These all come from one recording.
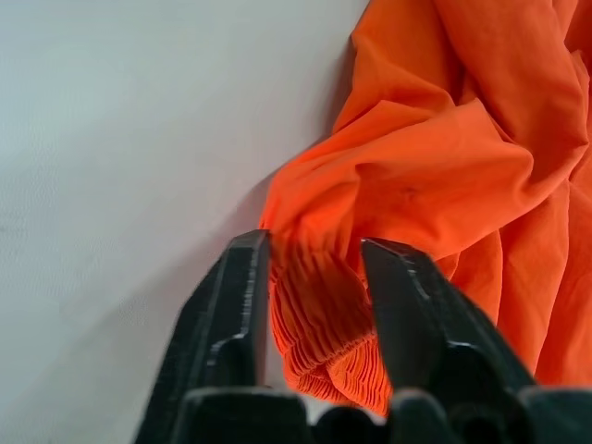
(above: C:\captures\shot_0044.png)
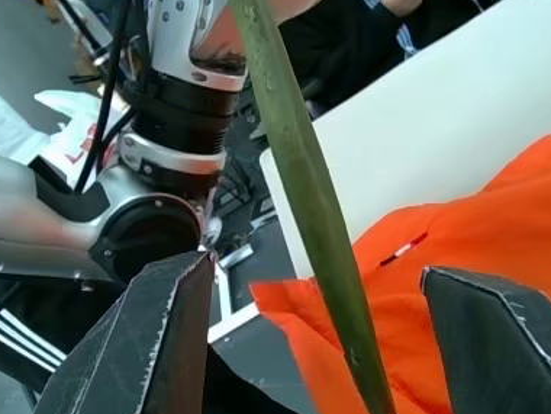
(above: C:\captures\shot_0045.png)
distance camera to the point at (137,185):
34 cm
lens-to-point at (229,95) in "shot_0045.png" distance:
32 cm
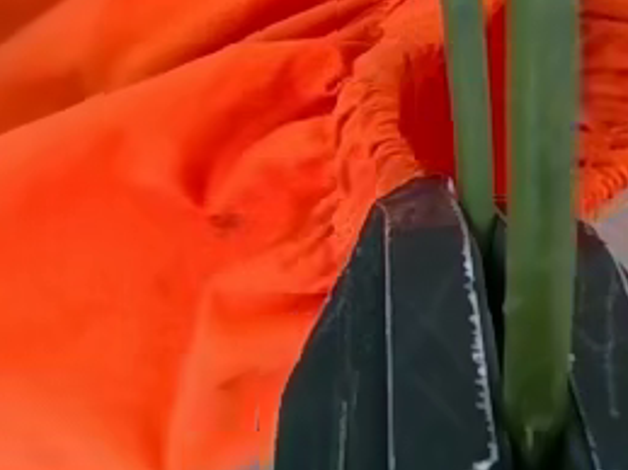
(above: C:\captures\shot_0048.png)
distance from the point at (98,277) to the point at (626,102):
9 cm
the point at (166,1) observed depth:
18 cm
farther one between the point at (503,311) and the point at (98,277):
The point at (98,277)
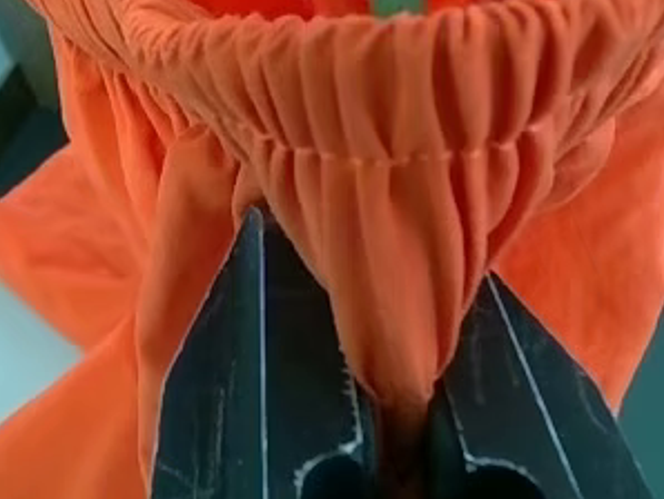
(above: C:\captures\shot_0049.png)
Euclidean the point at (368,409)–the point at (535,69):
3 cm
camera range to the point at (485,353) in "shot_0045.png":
8 cm
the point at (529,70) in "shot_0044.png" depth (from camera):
13 cm
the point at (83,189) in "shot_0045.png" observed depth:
35 cm
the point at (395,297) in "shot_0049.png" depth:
6 cm
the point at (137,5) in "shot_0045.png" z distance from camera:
31 cm
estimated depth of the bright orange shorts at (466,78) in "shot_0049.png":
6 cm
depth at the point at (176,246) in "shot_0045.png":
36 cm
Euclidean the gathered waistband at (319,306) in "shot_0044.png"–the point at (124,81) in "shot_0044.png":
9 cm
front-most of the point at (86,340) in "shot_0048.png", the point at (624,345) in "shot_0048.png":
The point at (624,345) in "shot_0048.png"
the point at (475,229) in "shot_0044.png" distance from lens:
12 cm
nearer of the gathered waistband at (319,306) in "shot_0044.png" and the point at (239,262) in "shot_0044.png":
The point at (239,262) in "shot_0044.png"
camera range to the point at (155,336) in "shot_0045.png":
7 cm
